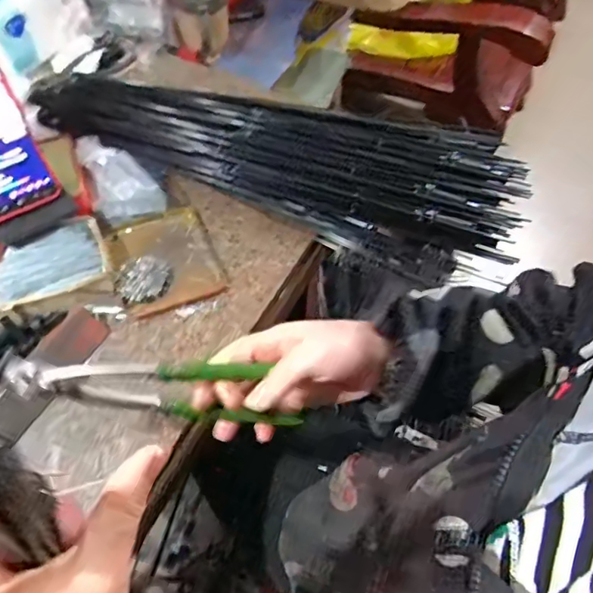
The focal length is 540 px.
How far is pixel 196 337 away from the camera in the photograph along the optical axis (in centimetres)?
51.2

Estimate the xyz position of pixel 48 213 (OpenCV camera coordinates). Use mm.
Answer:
(-245, -82, 533)

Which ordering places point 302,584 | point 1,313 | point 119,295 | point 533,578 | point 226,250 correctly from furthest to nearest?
point 226,250
point 119,295
point 1,313
point 302,584
point 533,578

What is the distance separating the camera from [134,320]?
1.721ft

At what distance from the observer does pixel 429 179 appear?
583 millimetres

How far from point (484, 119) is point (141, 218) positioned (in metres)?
1.419

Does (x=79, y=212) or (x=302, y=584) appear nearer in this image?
(x=302, y=584)

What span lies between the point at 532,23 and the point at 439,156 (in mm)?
815

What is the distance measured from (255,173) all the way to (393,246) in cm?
17.0

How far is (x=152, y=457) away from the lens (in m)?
0.227

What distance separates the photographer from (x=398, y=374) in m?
0.373

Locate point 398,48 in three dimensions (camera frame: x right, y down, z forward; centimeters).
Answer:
(30.4, -73.4, 160.4)

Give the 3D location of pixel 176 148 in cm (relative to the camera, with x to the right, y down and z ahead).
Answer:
(-13.5, -16.7, 61.1)

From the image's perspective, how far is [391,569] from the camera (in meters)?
0.320

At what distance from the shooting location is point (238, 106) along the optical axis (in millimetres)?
651

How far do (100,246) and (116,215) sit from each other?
5.5 cm

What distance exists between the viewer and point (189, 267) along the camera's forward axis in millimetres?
560

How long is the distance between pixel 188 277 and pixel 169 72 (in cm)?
38.9

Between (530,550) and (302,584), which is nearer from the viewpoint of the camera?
(530,550)

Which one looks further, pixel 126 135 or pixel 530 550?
pixel 126 135

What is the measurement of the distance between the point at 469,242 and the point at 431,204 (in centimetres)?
5.7

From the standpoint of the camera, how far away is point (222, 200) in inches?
24.41

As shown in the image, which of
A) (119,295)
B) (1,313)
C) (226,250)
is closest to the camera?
(1,313)
